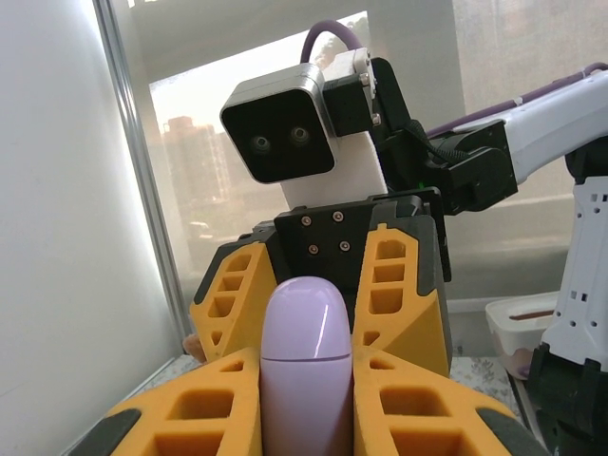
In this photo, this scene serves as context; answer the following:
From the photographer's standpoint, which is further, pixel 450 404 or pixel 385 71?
pixel 385 71

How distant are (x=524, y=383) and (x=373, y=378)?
2.130 feet

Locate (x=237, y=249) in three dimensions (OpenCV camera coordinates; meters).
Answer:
(-0.029, 0.010, 0.174)

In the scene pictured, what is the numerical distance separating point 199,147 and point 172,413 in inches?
34.66

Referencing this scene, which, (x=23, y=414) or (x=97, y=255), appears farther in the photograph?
(x=97, y=255)

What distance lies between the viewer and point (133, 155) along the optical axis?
2.877 ft

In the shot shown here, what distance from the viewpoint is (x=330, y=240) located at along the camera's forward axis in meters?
0.182

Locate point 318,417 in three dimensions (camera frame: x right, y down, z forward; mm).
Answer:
(4, 36, 71)

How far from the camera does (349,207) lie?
0.172 metres

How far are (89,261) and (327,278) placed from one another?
29.06 inches

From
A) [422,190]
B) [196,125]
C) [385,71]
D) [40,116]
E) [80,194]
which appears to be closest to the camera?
[422,190]

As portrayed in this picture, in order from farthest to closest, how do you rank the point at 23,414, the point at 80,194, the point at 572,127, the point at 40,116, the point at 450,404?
the point at 80,194
the point at 40,116
the point at 23,414
the point at 572,127
the point at 450,404

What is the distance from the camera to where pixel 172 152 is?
2.973 ft

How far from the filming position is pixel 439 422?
0.058 m

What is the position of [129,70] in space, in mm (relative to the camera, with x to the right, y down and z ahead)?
(-401, -370, 872)

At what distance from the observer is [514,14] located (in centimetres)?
65.5

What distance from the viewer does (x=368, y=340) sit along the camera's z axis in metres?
0.114

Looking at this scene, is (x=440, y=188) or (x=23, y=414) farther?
(x=23, y=414)

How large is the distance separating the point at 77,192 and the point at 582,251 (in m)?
0.846

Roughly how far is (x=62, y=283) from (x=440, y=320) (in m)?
0.786

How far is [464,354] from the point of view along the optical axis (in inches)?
31.18

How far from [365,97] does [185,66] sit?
2.701 feet

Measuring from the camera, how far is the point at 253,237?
18.3 cm
